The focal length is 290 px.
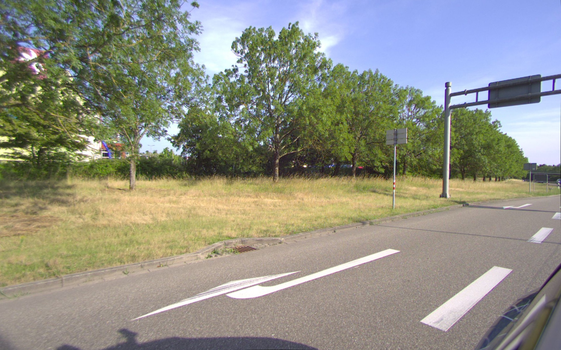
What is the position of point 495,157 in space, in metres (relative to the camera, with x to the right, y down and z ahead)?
(32.10, -1.94, 42.51)

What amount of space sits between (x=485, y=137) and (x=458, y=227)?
39571 millimetres

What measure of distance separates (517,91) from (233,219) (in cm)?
1814

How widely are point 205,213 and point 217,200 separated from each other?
273cm

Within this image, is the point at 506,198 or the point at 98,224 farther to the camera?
the point at 506,198

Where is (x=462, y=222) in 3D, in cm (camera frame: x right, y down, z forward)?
(608, 159, 950)

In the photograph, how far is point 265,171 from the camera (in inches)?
1338

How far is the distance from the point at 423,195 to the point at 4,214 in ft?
65.6

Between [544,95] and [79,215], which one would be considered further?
[544,95]

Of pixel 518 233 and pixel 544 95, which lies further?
pixel 544 95

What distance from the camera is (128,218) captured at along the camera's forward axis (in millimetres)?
8117

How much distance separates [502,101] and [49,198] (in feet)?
77.1

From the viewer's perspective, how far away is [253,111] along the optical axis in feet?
58.1

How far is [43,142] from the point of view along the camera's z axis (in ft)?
71.6

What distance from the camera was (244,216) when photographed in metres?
9.23

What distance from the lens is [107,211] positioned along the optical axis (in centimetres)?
888

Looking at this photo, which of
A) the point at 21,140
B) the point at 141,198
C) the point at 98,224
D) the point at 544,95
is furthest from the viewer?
the point at 21,140

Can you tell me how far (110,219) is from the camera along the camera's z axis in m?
7.92

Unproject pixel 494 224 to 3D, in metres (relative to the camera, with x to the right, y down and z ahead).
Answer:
(6.78, 1.58, 9.05)

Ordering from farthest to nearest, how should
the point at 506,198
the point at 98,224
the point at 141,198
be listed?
the point at 506,198
the point at 141,198
the point at 98,224

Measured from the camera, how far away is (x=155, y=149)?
360 inches

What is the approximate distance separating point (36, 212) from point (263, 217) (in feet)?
22.4

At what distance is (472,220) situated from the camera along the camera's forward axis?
9.68 m
